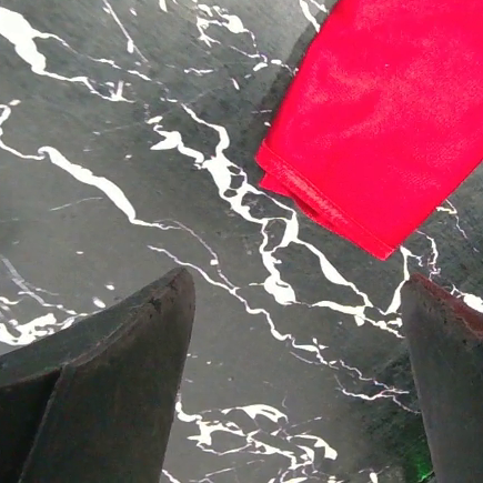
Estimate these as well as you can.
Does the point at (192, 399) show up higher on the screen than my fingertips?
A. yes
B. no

B.

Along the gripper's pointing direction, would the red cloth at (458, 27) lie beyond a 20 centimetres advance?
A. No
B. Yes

A.

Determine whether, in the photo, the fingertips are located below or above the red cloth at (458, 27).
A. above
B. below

B.

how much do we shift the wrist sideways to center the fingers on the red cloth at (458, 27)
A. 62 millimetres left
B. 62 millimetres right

B.

